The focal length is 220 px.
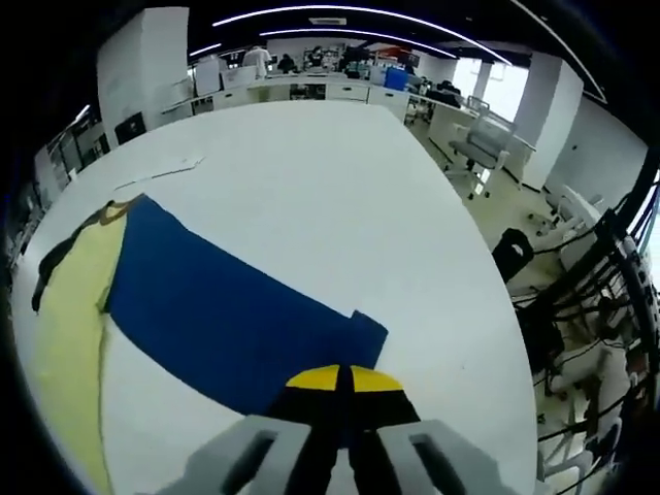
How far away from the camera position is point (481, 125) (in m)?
1.54

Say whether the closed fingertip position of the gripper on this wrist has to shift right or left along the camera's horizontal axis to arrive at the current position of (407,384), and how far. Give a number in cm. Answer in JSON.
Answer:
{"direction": "right", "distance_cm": 3.6}

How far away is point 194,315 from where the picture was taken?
144 millimetres

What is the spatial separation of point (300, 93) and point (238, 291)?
184.99 inches

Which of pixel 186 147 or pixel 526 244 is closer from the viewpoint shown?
pixel 186 147

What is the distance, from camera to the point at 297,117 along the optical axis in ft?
1.57

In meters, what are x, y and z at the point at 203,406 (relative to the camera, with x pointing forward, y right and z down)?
(0.106, -0.095, 0.100)

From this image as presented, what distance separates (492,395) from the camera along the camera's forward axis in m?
0.12

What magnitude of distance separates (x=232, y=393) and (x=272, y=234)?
147mm

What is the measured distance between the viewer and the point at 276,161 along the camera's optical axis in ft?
1.01

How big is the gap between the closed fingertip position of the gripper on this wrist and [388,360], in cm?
2.8

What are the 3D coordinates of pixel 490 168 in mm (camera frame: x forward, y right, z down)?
(1476, 1358, -868)

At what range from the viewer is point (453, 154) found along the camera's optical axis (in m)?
2.13

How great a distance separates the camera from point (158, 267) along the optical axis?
0.17 m

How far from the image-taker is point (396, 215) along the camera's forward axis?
9.35 inches

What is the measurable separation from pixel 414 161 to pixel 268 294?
336mm

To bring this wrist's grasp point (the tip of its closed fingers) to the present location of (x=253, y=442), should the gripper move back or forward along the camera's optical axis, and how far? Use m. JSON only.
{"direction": "back", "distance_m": 0.082}

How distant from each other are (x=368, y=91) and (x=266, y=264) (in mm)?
2127

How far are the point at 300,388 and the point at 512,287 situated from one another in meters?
1.71

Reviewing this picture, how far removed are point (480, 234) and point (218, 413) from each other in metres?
0.33

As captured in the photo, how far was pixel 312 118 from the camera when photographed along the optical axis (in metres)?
0.47

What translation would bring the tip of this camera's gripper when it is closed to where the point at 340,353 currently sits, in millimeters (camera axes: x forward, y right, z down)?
(6, -11, 2)

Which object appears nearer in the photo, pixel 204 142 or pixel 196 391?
pixel 196 391

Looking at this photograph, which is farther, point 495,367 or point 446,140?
point 446,140

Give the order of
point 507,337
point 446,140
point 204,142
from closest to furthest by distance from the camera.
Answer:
point 507,337
point 204,142
point 446,140

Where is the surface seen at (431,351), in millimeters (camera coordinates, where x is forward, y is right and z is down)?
(143, 69, 65)

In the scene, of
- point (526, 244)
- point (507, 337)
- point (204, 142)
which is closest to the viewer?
point (507, 337)
